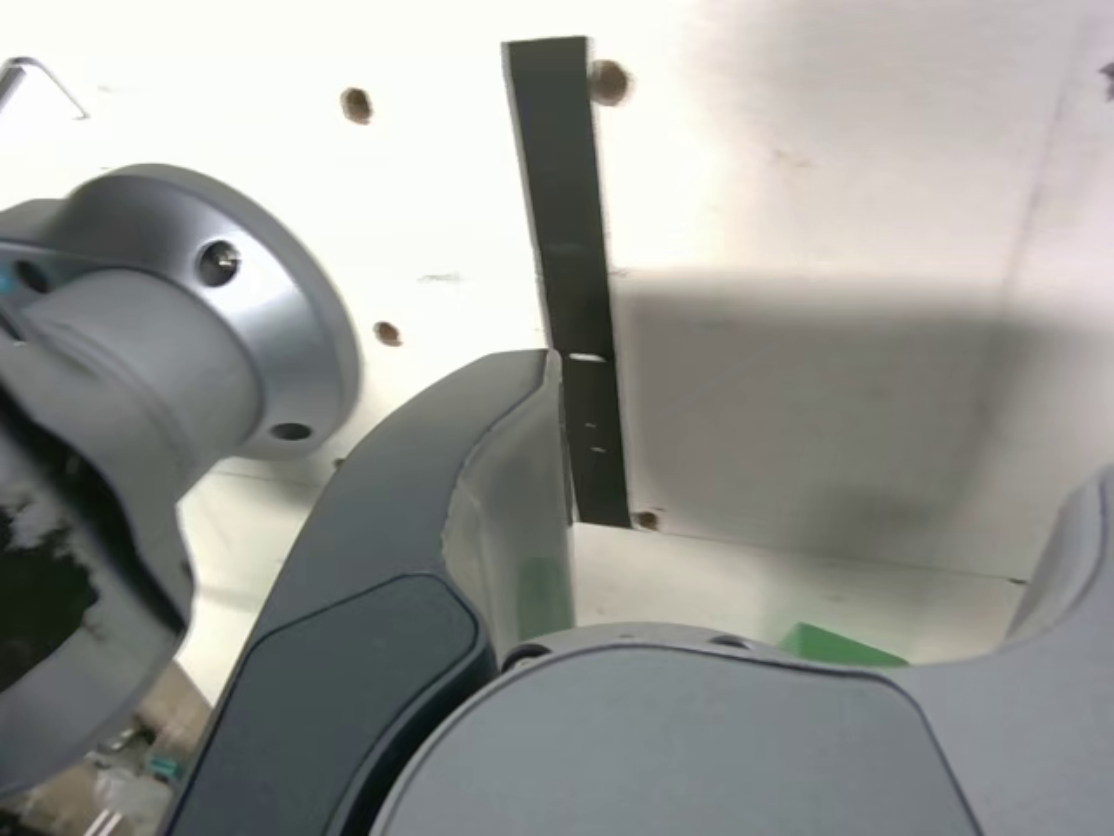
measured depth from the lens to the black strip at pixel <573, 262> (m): 0.178
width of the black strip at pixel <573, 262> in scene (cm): 1.9
